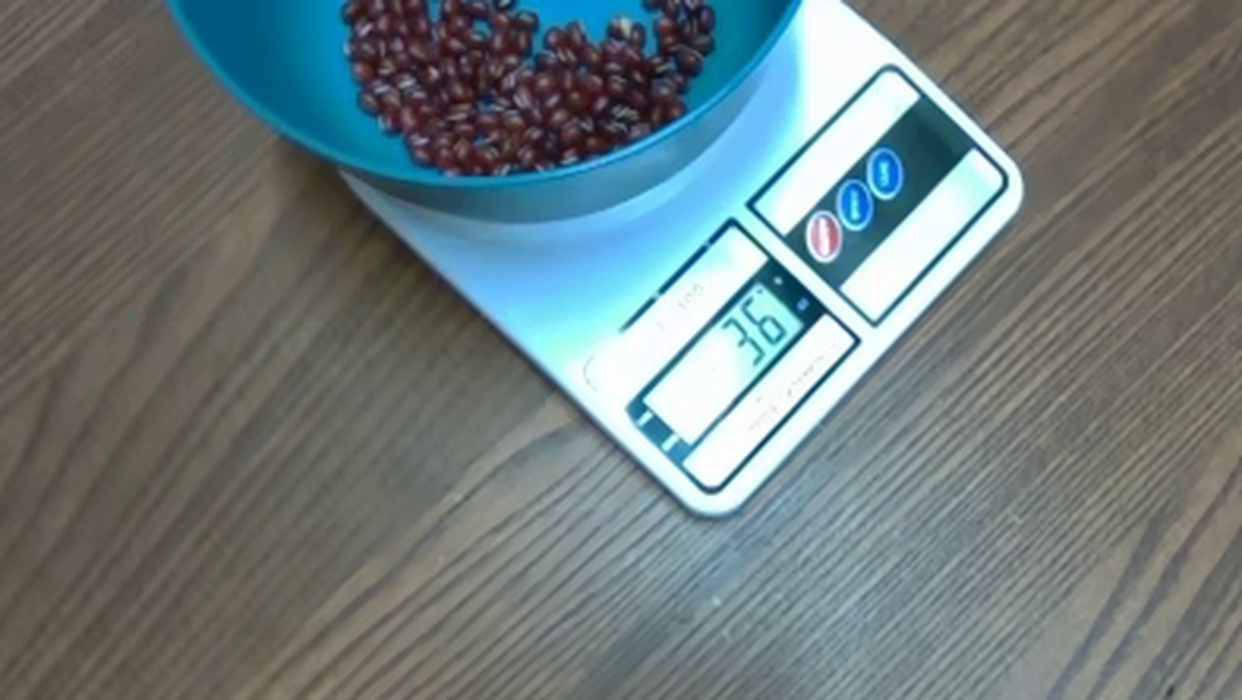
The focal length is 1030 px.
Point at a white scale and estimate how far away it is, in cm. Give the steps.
Position in the image: (710, 301)
Edge pixels: (532, 358), (856, 17)
Size in pixels = sqrt((856 - 532)^2 + (358 - 17)^2) = 470 px
Actual size ≈ 15.0 cm
Depth = focal length * actual size / size in pixels = 1030 * 15.0 / 470 = 32.9 cm
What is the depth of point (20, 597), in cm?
31.3
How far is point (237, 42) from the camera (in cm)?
25.2
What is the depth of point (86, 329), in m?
0.328
